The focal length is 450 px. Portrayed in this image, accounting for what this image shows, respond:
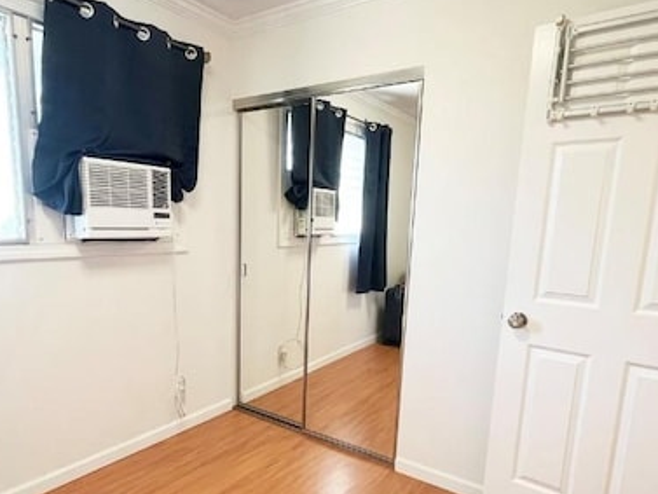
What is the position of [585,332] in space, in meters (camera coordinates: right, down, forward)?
(0.95, 0.33, 1.75)

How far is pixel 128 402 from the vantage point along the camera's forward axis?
2.28 meters

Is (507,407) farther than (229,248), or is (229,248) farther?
(229,248)

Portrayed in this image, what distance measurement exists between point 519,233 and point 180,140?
67.3 inches

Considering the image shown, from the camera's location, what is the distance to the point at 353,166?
2.68 meters

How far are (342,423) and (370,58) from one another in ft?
6.70

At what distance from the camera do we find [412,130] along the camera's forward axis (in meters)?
2.38

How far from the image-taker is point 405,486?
2.19 metres

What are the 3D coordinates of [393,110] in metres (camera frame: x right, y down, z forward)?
(0.32, -0.68, 2.47)

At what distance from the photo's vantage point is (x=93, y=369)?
212cm

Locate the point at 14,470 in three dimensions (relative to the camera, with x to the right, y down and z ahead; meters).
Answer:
(-1.40, 1.00, 1.81)

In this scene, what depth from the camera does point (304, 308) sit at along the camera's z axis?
9.42 feet

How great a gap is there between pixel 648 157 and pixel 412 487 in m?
1.71

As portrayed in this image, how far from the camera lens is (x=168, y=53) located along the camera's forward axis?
2.35 metres

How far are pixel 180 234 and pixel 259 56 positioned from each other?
1.15 meters

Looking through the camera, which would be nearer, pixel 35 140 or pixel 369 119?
pixel 35 140

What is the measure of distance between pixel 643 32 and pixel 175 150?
1974 mm

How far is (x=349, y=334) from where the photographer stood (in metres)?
2.90

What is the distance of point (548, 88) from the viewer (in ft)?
5.98

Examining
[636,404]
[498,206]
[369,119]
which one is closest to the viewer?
[636,404]

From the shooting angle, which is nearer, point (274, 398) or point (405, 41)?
point (405, 41)

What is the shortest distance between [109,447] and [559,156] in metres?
2.47

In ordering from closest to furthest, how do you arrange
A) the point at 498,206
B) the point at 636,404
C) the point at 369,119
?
the point at 636,404
the point at 498,206
the point at 369,119
